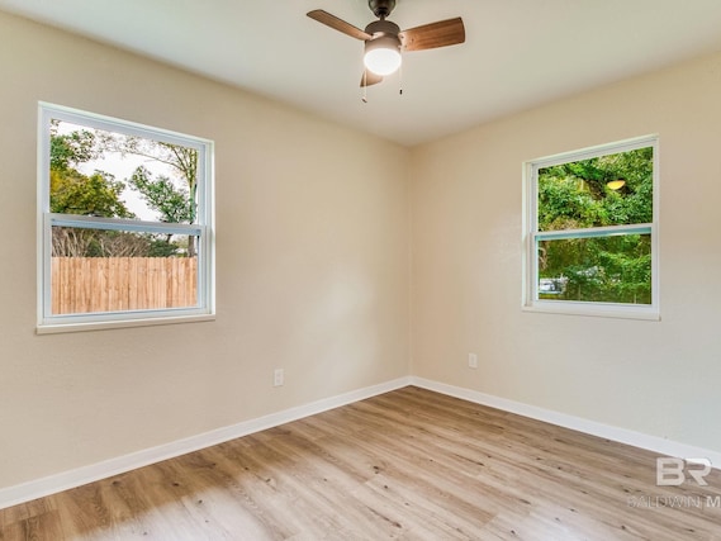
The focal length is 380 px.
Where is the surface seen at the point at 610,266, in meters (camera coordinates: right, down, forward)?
(1.88, -0.03, 2.80)

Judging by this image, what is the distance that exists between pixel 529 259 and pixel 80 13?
3.37 meters

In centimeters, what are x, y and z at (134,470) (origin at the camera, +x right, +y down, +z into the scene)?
(-136, 121, 239)

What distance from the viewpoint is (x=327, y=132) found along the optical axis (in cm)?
344

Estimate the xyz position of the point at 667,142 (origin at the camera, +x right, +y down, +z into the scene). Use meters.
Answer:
(2.04, -0.85, 2.46)

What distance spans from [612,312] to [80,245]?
11.6ft

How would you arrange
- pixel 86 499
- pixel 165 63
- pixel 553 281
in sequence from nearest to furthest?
1. pixel 86 499
2. pixel 165 63
3. pixel 553 281

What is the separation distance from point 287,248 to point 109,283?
1223 millimetres

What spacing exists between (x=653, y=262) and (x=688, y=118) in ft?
3.12

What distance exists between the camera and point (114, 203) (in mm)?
2444

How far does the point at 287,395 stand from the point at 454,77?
107 inches

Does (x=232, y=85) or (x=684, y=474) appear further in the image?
(x=232, y=85)

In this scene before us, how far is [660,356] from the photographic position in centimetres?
249

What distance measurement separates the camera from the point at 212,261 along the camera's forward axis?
2780 mm

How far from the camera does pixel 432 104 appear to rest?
3055 mm

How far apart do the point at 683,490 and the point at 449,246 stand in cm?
244

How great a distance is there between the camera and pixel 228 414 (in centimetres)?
284

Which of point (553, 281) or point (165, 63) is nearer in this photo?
point (165, 63)

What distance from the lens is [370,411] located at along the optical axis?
336cm

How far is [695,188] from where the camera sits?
2.36 meters

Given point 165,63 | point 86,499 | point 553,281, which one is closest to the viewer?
point 86,499

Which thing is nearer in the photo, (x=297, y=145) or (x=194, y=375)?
(x=194, y=375)

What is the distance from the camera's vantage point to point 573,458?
2.43m
